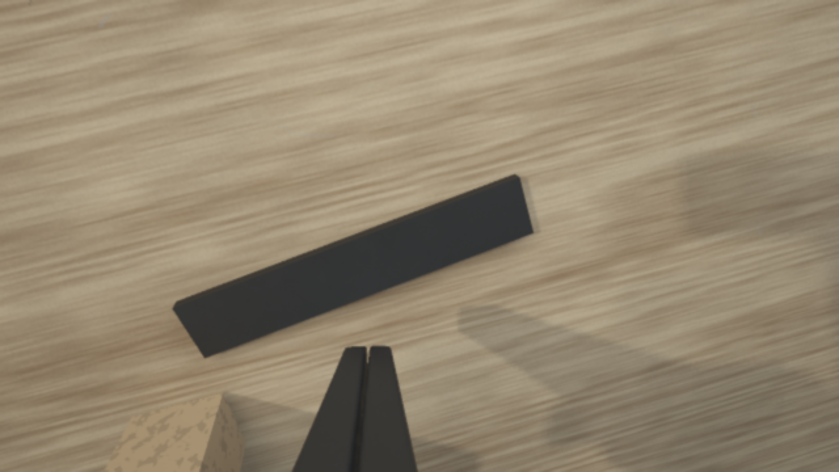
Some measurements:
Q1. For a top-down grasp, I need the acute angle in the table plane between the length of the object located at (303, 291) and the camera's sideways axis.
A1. 18 deg.

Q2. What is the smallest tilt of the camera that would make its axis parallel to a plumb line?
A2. 24 deg.

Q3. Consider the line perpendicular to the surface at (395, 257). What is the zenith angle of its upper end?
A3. 0 deg.

